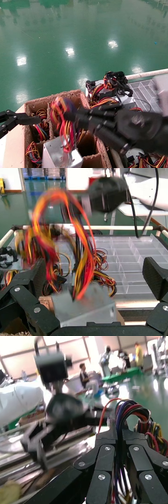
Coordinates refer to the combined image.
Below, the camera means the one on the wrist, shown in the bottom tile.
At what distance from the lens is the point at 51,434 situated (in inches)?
11.41

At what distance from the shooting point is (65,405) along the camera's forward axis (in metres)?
0.32

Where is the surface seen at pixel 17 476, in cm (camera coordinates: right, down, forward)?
(-68.9, 59.9, 196.6)

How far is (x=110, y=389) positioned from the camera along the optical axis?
6.42 m

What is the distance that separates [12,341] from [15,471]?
463.5 centimetres

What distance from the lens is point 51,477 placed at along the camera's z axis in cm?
173.0

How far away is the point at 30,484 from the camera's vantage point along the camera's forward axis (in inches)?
68.58

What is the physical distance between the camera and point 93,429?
147.2cm

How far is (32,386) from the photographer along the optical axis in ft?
1.81

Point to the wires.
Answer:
(132, 411)

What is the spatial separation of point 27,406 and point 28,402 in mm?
14

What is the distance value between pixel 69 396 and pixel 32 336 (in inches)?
238.27

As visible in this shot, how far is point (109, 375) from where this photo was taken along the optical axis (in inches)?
257.57

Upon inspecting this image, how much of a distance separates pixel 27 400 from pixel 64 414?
28.3 centimetres

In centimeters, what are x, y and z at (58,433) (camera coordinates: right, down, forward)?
(-4.0, 2.2, 30.1)
